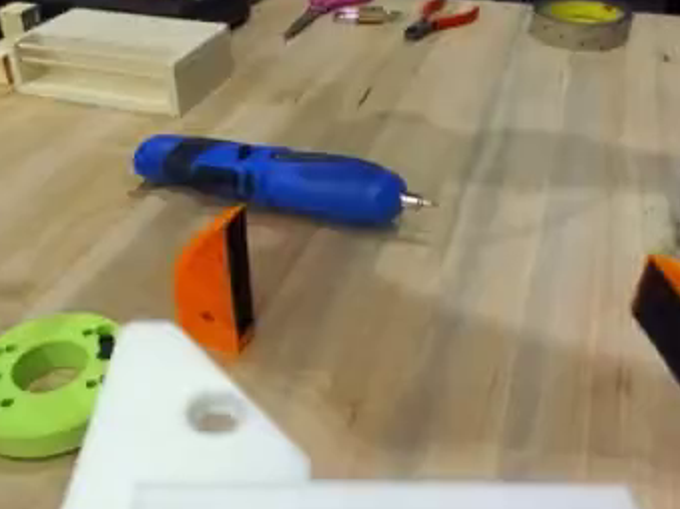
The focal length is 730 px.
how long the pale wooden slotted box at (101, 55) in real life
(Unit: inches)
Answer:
8.3in
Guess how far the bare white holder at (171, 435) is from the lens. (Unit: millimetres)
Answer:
131mm
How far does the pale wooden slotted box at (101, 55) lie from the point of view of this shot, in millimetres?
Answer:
683mm
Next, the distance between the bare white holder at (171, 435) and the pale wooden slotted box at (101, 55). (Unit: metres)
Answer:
0.609m
